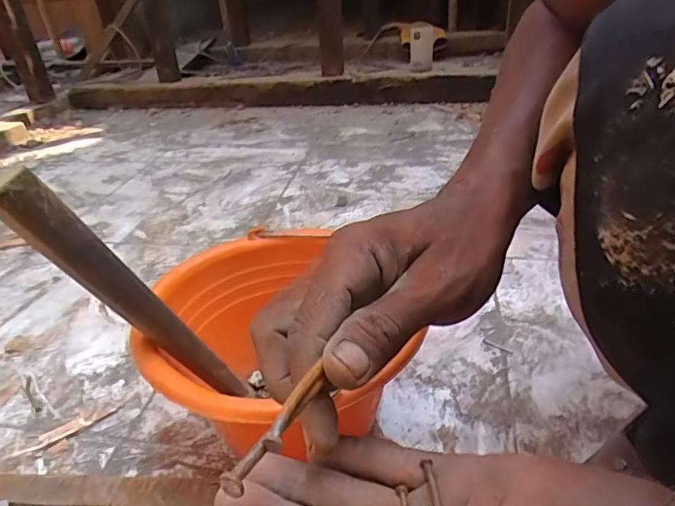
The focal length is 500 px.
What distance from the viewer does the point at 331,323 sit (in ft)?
0.664

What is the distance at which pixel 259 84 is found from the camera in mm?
1554

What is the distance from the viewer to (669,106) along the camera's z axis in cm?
14.1

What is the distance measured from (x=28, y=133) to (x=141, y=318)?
135.9cm

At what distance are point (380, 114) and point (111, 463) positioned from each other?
3.749ft

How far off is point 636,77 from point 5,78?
264.9 centimetres

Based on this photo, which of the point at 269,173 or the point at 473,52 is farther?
the point at 473,52

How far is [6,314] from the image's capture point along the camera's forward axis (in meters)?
0.725

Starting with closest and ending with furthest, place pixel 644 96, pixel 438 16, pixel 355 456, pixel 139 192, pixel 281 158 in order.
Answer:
pixel 644 96, pixel 355 456, pixel 139 192, pixel 281 158, pixel 438 16

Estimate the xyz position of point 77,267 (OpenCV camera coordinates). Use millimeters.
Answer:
(-177, 10, 333)

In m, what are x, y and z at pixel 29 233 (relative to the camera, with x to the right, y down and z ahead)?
(-0.193, -0.012, 0.305)

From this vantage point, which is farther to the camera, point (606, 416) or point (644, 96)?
point (606, 416)

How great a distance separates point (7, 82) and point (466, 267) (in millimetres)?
2579

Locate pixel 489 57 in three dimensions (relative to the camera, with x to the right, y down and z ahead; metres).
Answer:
(0.537, -0.694, 1.773)

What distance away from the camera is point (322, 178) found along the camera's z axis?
105.7 cm

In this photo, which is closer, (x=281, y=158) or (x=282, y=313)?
(x=282, y=313)

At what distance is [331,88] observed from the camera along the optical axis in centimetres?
144.8

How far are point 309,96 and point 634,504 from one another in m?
1.425

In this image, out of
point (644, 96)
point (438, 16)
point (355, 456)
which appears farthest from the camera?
point (438, 16)

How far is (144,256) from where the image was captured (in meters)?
0.850

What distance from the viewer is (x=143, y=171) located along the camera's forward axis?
118.5cm

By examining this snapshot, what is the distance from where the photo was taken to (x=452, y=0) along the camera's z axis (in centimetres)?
211.7

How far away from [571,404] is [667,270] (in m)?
0.420
